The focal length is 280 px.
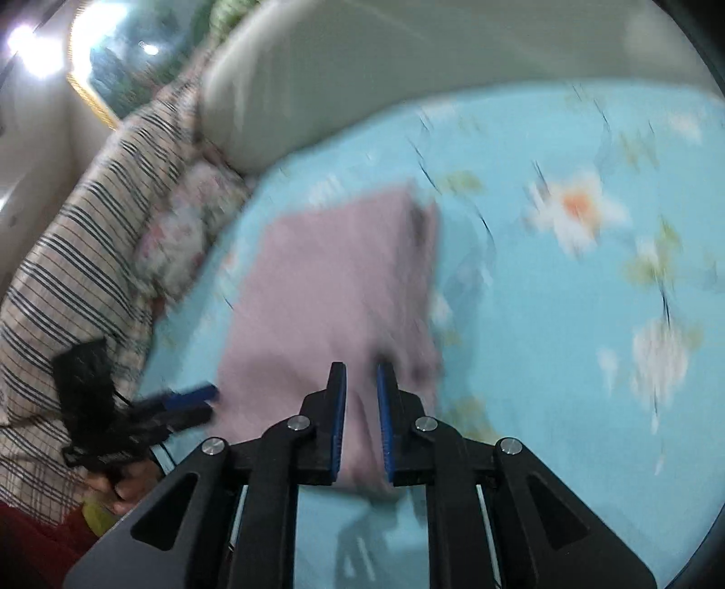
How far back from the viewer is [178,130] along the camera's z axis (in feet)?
1.78

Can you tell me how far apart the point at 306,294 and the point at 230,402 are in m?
0.13

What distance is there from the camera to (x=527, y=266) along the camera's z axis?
203mm

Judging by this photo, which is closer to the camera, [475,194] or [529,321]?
[529,321]

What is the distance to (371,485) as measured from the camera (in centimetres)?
14.2

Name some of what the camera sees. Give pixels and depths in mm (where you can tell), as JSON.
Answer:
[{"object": "garment", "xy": [335, 281], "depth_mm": 237}, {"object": "floral pillow", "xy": [181, 231], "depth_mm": 592}, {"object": "plaid blanket", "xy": [77, 236]}]

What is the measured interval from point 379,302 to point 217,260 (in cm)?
52.3

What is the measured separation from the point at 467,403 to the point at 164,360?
0.58m

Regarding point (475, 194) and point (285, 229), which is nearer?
point (475, 194)

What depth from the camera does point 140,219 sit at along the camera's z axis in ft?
1.77

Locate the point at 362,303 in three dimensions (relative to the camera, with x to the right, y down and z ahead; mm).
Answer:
(3, 4, 208)

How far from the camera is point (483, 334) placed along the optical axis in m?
0.20

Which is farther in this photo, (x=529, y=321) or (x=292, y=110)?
(x=292, y=110)

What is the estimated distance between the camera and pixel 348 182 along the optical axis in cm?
41.0

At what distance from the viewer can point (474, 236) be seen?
251 millimetres

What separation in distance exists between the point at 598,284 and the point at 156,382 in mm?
701

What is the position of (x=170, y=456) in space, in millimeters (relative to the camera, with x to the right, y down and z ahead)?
(-285, 240, 298)

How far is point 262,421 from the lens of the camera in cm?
21.3
